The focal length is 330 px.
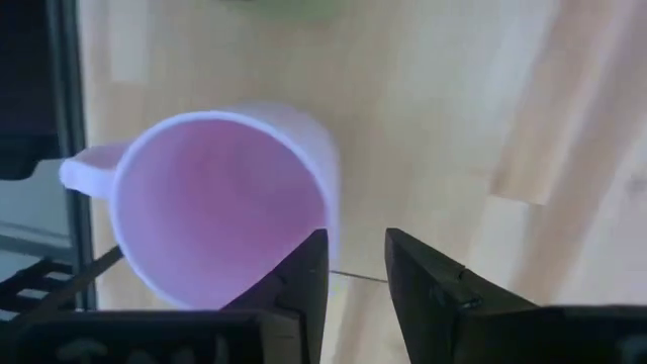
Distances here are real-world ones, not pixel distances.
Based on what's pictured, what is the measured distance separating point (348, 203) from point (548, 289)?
7.24 inches

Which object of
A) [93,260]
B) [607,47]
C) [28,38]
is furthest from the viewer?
[93,260]

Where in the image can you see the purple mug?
(217, 213)

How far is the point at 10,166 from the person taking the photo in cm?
27.5

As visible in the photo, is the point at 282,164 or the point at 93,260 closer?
the point at 282,164

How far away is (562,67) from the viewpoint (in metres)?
0.219

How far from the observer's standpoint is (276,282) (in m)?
0.068

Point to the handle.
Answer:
(82,172)

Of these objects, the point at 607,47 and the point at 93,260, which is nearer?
the point at 607,47

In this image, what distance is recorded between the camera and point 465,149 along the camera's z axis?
241mm

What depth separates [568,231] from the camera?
254mm

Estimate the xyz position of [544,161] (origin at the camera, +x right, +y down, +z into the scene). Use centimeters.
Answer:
(16.2, -1.6, 23.9)

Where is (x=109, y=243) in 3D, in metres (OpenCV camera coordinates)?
(-0.193, 0.054, 0.292)

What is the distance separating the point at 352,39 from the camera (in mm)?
224

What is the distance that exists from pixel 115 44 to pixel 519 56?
28.5 cm

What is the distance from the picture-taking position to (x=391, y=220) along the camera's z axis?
262mm

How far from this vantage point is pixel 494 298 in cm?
6.1

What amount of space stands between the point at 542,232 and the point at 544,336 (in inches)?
10.36

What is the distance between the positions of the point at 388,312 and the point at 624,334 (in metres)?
0.275
